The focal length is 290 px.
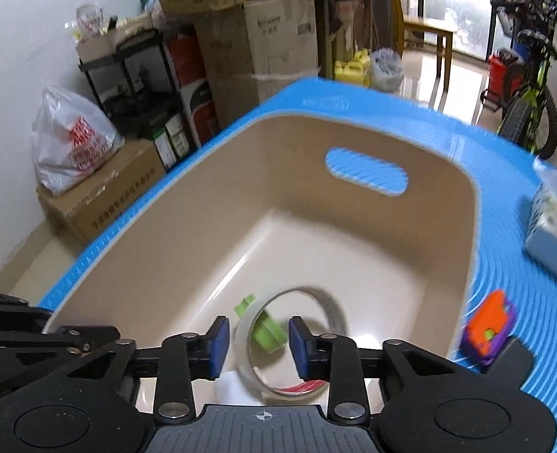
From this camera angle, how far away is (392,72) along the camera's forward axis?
1488mm

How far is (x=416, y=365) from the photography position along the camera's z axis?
77 millimetres

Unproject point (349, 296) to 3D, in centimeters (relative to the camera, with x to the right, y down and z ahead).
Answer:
(6.6, 6.4, 26.5)

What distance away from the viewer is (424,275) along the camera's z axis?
0.851 feet

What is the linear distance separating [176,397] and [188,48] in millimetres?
1161

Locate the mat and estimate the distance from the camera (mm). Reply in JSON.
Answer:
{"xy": [512, 166], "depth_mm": 378}

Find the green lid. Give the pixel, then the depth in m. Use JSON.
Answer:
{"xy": [265, 329], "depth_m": 0.209}

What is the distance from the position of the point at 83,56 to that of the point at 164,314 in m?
1.09

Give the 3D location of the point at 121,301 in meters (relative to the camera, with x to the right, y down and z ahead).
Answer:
(-0.114, 0.052, 0.191)

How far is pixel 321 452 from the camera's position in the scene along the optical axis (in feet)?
0.14

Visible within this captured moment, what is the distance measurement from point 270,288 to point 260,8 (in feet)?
2.90

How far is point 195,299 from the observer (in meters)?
0.27

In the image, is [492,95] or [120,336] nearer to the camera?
[120,336]

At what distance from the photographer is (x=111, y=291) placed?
18.2 centimetres

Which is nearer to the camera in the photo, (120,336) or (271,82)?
(120,336)

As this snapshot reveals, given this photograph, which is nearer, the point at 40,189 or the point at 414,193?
the point at 414,193

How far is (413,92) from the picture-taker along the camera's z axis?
5.411 ft

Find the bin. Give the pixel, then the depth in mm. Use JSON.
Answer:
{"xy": [465, 233], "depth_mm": 178}

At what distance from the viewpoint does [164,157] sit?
110.6 centimetres

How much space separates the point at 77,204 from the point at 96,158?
19.2 cm

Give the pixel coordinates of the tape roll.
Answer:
[249,358]
